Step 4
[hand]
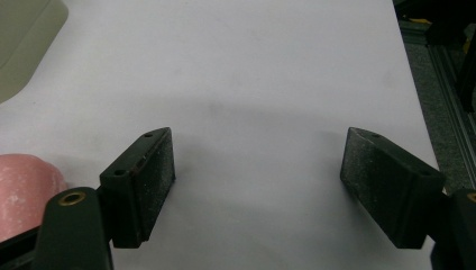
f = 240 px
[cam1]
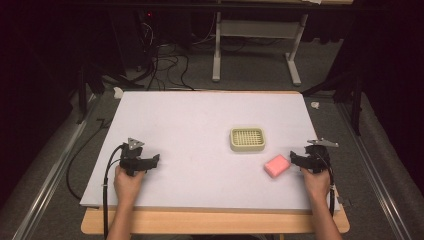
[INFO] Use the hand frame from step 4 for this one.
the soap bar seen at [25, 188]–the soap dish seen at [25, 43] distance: 9.1 centimetres.
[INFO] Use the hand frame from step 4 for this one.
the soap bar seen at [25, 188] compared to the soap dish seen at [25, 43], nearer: The soap bar.
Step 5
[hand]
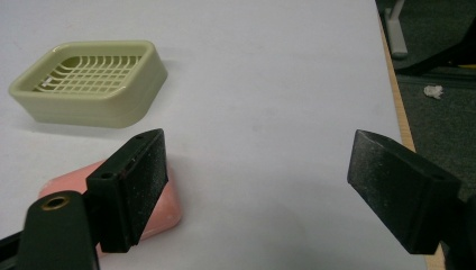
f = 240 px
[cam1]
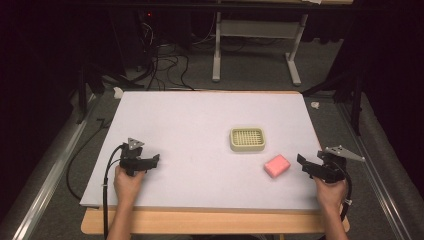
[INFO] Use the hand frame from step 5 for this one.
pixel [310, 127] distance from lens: 18.4 centimetres.
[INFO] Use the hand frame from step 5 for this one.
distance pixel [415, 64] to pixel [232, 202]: 138.7 centimetres.
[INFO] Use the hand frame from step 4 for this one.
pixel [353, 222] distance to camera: 9.7 centimetres.
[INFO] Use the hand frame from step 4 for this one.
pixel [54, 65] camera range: 13.2 centimetres.
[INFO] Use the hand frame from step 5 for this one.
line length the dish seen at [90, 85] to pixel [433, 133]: 115.8 centimetres.
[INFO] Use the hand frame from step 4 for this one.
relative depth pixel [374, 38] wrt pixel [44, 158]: 3.4 centimetres.
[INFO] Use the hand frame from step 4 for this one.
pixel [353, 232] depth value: 9.5 centimetres.
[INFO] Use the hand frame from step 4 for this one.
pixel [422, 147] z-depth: 10.4 centimetres.
